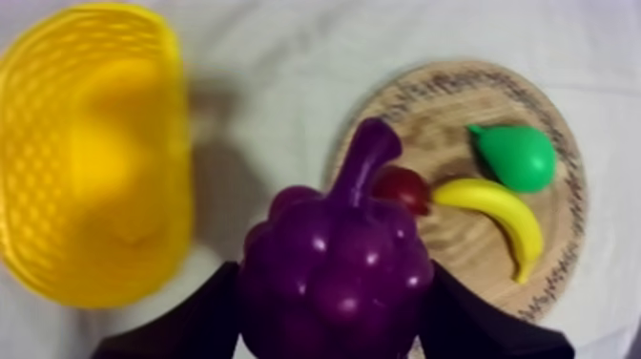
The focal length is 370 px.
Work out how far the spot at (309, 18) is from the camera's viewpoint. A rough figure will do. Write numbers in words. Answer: Thirty-six centimetres.
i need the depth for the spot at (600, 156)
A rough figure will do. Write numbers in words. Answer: Thirty-eight centimetres.
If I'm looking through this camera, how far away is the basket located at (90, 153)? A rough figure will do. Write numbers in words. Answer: Thirty-four centimetres.
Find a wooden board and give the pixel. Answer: (442, 143)
